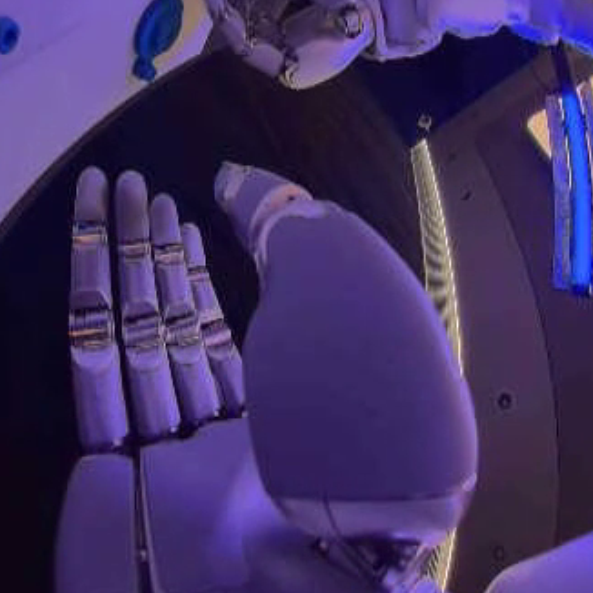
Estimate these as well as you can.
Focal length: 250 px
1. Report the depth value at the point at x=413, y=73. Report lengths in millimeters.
1780 mm
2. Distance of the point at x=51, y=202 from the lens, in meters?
0.145 m
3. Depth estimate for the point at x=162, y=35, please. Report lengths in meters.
0.153 m
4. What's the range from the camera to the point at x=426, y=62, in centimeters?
167.8 cm
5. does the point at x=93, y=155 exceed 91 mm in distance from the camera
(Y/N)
Y
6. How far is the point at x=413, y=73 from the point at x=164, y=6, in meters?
2.499 m
